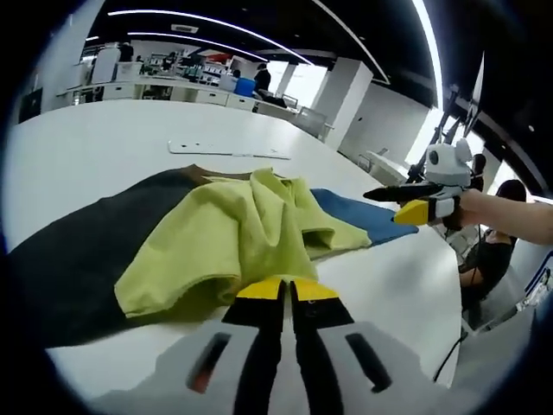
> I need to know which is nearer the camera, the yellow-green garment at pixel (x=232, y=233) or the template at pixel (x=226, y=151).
The yellow-green garment
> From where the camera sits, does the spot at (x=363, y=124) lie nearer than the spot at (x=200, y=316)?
Nope
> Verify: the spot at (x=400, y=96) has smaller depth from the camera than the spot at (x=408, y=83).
Nope
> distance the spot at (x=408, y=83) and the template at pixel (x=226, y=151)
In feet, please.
16.7 feet
